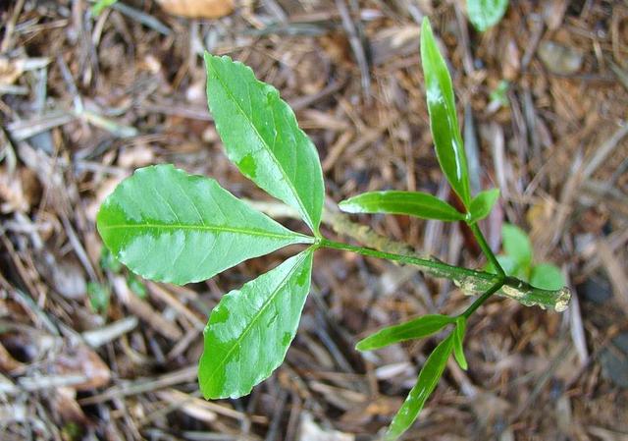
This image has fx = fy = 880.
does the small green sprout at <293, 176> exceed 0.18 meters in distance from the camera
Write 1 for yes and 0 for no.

1

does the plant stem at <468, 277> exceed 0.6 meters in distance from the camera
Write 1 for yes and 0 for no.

0

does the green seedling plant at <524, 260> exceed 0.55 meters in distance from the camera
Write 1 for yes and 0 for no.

0

